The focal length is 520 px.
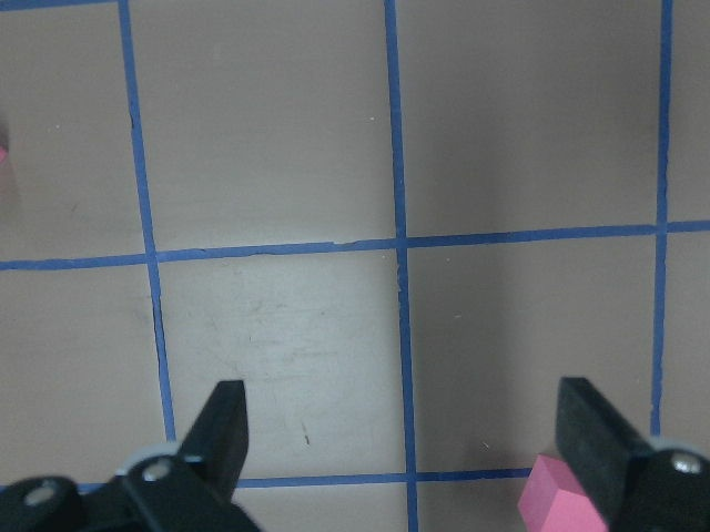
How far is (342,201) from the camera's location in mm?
482

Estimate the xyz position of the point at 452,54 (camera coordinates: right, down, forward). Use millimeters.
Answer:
(78, -186, 461)

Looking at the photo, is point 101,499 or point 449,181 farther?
point 449,181

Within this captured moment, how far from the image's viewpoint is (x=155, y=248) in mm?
494

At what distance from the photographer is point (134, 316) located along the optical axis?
50.4cm

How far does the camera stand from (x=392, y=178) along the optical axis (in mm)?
478

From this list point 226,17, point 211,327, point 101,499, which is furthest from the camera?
point 211,327

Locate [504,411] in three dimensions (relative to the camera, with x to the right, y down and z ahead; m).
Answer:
(0.137, 0.145, 0.508)

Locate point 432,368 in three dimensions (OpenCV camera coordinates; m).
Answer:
(0.066, 0.101, 0.503)

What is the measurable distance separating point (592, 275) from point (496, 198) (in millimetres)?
117

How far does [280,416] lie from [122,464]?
0.171 m

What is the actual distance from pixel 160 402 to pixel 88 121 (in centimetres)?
27.8

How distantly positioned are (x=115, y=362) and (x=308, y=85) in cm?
32.7

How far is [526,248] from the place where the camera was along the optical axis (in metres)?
0.484

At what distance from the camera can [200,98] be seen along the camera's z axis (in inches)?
18.60

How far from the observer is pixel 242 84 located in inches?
18.49

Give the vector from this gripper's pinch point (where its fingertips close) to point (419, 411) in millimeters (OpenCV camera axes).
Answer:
(43, 107, 351)

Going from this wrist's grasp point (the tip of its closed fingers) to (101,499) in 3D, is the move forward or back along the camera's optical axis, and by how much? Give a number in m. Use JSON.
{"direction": "back", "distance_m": 0.060}

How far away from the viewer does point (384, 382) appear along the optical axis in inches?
19.96

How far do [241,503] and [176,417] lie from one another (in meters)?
0.111

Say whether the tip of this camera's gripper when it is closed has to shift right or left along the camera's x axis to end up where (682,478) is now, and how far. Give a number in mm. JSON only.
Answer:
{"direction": "right", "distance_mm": 47}

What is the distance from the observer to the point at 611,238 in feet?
1.577

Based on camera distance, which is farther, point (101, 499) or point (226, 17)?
point (226, 17)

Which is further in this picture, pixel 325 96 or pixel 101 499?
pixel 325 96

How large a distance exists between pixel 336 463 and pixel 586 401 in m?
0.435

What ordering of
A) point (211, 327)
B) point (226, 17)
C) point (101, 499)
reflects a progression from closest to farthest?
point (101, 499)
point (226, 17)
point (211, 327)

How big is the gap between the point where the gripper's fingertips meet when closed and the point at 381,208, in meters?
0.335
